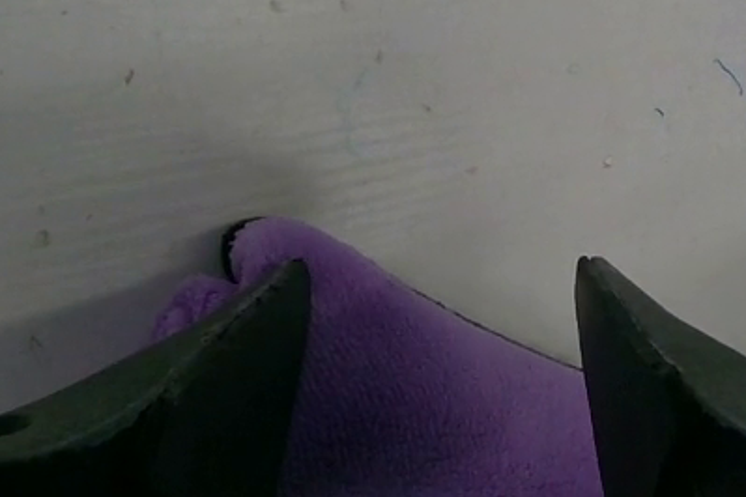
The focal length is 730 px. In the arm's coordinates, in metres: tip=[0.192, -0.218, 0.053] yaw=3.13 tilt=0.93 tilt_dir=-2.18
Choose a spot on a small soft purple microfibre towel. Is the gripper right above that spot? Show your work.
Small soft purple microfibre towel: at (430, 423)
Spot straight below the gripper: (338, 226)
Error right in the picture ≈ -0.001 m
Error up in the picture ≈ -0.034 m
Picture right, in the arm's axes = (cos(yaw), sin(yaw)) = (cos(3.13), sin(3.13)) = (-1.000, 0.012)
Picture up, in the arm's axes = (-sin(yaw), cos(yaw)) = (-0.012, -1.000)
Move = error right × picture right + error up × picture up = -0.001 × (-1.000, 0.012) + (-0.034) × (-0.012, -1.000) = (0.001, 0.034) m
Goal = tip + move = (0.192, -0.218) + (0.001, 0.034) = (0.193, -0.184) m
Length of the move = √(0.001² + 0.034²) = 0.034 m
Lined up (within 0.02 m)? 0.034 ≥ 0.02, so no
